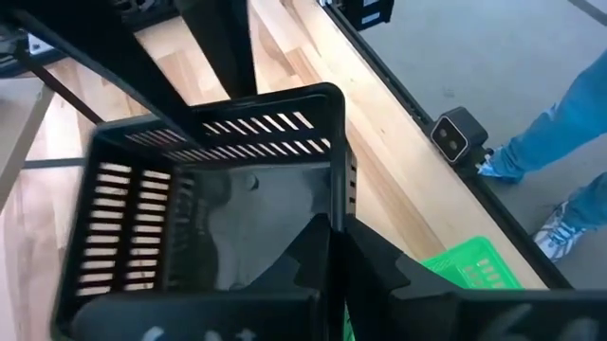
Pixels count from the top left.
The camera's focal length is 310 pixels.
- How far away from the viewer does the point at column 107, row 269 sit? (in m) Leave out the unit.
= 0.160
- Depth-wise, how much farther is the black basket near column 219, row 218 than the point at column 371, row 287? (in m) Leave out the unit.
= 0.105
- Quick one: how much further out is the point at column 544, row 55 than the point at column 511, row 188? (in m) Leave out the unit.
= 0.375
